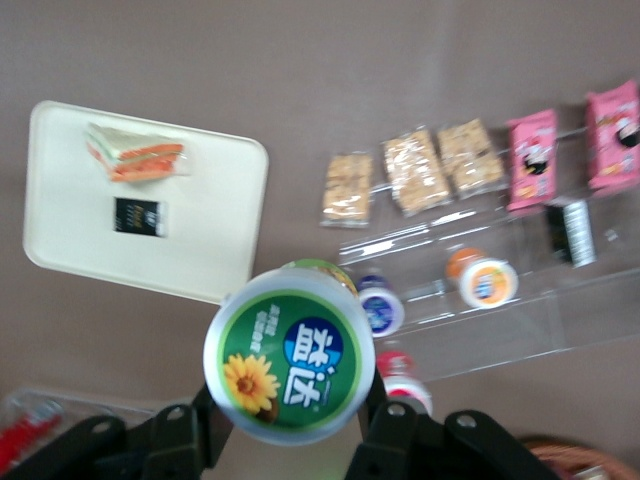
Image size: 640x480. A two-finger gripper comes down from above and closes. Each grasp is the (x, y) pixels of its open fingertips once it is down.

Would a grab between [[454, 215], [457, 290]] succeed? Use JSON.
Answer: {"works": false, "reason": "finger_hits_object"}

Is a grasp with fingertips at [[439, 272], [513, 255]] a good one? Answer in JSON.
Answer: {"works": true}

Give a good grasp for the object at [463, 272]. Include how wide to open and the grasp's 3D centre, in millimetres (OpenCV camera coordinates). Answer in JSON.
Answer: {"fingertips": [[457, 302], [502, 252]], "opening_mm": 78, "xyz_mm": [181, 44, 449]}

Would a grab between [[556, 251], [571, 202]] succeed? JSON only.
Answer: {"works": false, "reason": "too_narrow"}

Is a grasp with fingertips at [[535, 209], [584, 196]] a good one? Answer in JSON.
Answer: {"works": true}

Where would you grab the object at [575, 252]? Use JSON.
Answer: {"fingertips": [[537, 229], [590, 224]]}

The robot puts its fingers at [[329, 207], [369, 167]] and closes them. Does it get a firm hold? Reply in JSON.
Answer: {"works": false, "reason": "too_narrow"}

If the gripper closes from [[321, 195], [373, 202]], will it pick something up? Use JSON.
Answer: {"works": true}

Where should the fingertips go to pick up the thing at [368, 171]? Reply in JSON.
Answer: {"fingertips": [[320, 186], [377, 189]]}

